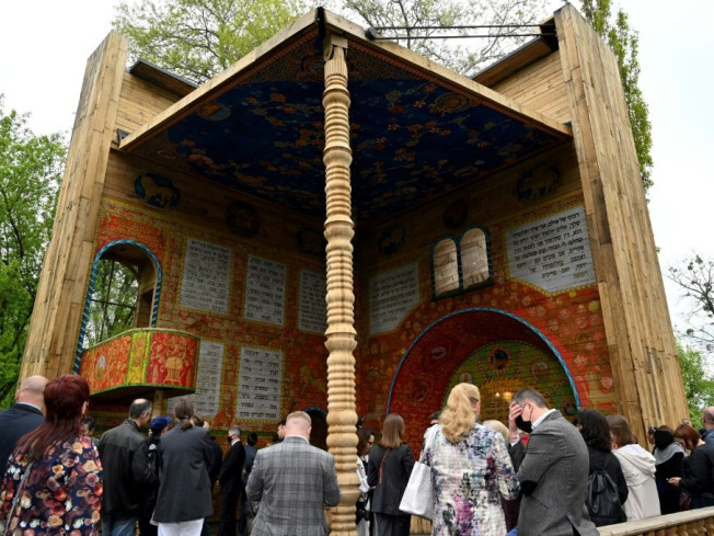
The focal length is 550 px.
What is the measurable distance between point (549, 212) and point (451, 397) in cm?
844

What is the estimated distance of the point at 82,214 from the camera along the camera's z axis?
392 inches

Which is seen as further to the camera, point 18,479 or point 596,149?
point 596,149

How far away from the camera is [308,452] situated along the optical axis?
145 inches

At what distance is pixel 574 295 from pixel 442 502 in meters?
7.81

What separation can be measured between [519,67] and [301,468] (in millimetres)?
10513

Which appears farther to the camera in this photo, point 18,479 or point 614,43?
point 614,43

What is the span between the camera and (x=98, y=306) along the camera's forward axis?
68.6ft

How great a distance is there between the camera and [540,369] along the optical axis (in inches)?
436

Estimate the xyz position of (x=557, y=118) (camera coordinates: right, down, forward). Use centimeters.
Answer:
(395, -293, 1076)

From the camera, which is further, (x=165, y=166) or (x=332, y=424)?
(x=165, y=166)

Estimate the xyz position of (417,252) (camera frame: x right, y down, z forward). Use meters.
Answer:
(1.46, -0.37, 13.11)

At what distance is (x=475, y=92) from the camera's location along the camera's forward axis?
8766mm

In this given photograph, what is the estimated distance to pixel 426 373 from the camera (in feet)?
42.2

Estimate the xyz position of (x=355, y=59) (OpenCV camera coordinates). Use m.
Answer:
(-0.02, -3.06, 8.05)

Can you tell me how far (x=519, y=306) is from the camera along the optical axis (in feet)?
35.5

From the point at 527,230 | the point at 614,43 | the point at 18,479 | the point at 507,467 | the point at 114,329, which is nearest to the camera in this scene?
the point at 18,479

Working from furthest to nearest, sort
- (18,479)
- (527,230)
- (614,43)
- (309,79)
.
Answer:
1. (614,43)
2. (527,230)
3. (309,79)
4. (18,479)

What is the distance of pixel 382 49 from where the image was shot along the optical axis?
754 cm

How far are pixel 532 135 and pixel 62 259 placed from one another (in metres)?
9.00

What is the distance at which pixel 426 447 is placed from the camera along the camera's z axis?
128 inches

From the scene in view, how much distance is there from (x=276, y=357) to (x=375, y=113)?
5.77 meters

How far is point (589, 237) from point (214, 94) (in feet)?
22.4
